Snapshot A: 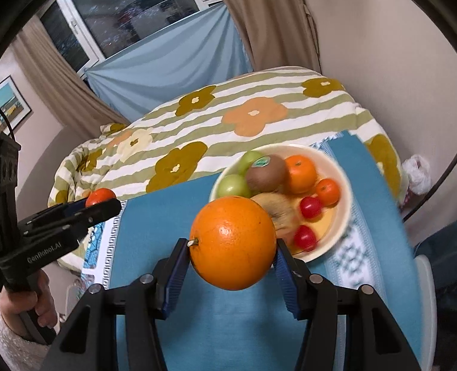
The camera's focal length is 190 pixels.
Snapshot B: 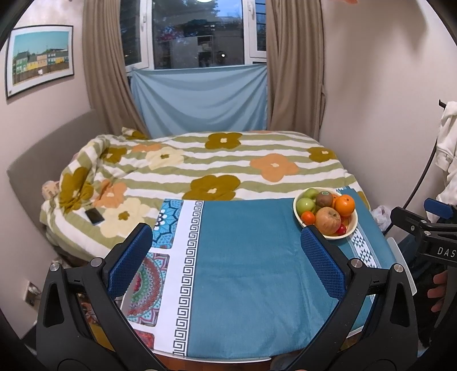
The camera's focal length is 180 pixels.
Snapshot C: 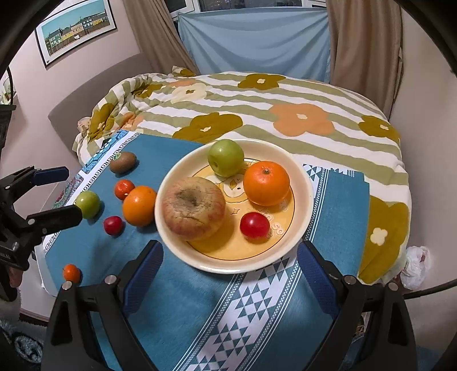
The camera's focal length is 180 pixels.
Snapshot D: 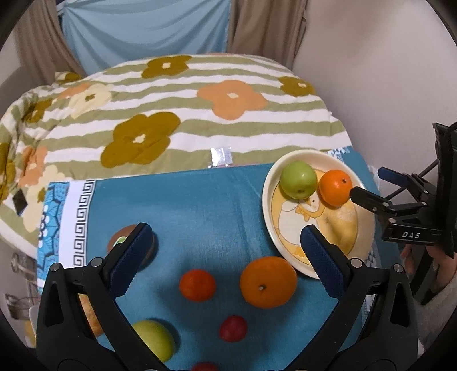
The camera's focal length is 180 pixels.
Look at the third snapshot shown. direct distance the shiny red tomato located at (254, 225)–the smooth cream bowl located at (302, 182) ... 8.3cm.
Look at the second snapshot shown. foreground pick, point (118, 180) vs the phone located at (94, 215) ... The phone located at (94, 215).
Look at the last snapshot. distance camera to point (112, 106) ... 61.0cm.
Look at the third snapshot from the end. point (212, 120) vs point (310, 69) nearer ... Point (310, 69).
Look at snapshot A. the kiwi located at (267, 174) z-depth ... 21.3cm.
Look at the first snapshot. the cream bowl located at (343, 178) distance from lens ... 22.0cm.
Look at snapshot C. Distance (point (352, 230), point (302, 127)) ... 54.3cm.
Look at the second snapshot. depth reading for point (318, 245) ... 8.4cm.
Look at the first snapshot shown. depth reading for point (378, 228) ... 18.6cm.
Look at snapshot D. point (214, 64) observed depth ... 82.0cm.
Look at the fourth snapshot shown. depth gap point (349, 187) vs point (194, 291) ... 6.9cm.
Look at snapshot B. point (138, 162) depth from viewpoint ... 107.1cm.
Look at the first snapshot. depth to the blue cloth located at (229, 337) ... 17.4cm.
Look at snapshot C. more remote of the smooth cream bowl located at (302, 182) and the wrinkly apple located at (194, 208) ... The smooth cream bowl.
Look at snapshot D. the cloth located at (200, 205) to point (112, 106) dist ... 68.7cm.
